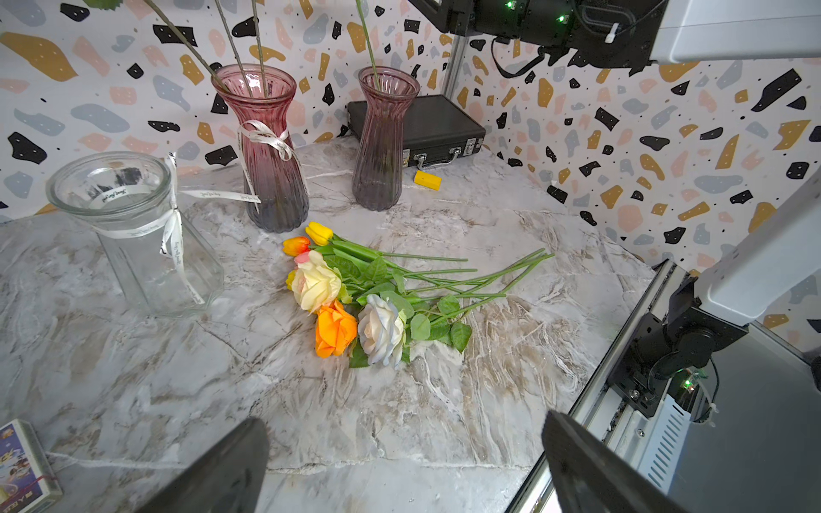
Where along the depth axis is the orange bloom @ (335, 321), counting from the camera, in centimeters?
From where the picture was taken, the orange bloom @ (335, 321) is about 38cm away.
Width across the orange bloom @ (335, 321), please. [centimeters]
A gripper closing on the orange bloom @ (335, 321) needs an opening of about 5cm.
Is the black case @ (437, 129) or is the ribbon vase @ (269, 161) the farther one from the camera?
In terms of distance to the camera, between the black case @ (437, 129) and the ribbon vase @ (269, 161) the larger belongs to the black case.
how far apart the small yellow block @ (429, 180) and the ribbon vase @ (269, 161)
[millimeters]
The distance from the small yellow block @ (429, 180) to the ribbon vase @ (269, 161) is 350mm.
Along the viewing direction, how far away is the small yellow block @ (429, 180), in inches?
From where the picture was taken, the small yellow block @ (429, 180) is about 26in away.
